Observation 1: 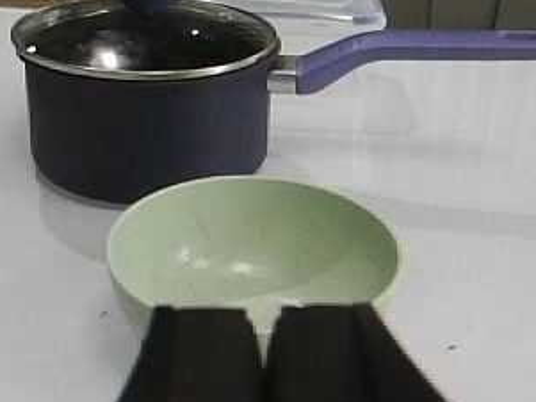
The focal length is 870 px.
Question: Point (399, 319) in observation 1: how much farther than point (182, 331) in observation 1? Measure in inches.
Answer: 13.8 in

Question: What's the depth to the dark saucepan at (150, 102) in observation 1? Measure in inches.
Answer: 20.1 in

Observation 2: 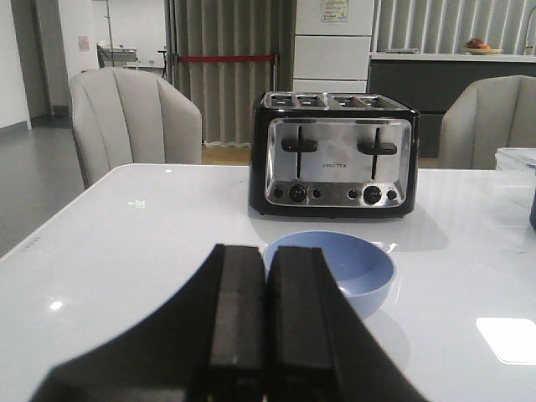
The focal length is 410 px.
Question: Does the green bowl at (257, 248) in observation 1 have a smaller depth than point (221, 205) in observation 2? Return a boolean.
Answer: true

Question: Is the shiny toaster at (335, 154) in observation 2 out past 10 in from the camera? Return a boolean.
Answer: true

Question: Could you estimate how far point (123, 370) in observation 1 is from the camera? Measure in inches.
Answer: 16.2 in

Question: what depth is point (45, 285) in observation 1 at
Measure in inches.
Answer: 18.4 in

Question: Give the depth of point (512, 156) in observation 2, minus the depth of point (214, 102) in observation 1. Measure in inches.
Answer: 8.8 in

